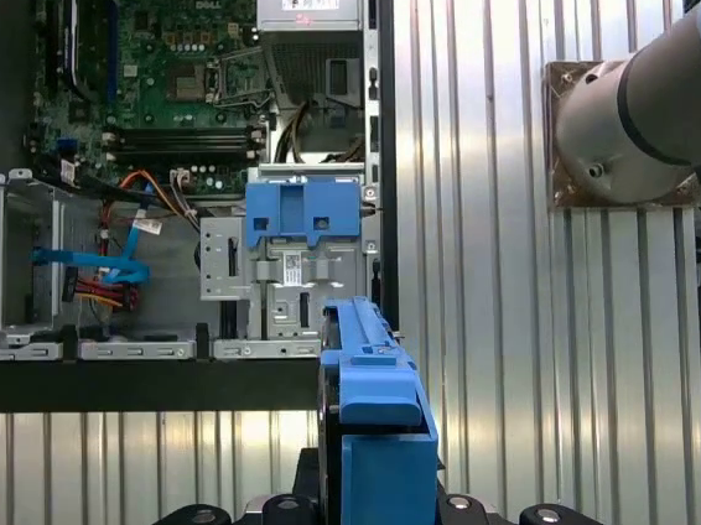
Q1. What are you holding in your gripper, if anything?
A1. A blue plastic-framed part

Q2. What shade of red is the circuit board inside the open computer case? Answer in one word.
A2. Green

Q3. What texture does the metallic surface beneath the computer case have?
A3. It has long parallel ridges and grooves running along it.

Q4. I want to know how far the spot at x=172, y=498 is from the camera.
A4. 495 mm

